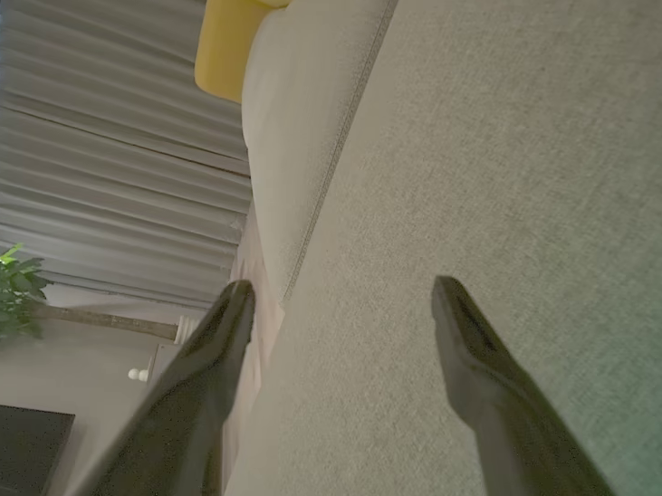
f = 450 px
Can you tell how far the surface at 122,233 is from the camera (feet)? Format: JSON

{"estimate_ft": 12.7}

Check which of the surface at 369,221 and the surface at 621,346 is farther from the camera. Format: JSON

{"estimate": "surface at 369,221"}

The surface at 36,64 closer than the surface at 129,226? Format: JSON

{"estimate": true}

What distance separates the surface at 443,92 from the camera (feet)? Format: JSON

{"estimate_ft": 0.8}

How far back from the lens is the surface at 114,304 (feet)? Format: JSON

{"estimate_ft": 13.1}

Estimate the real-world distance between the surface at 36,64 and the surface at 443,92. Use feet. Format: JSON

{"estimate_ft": 12.9}

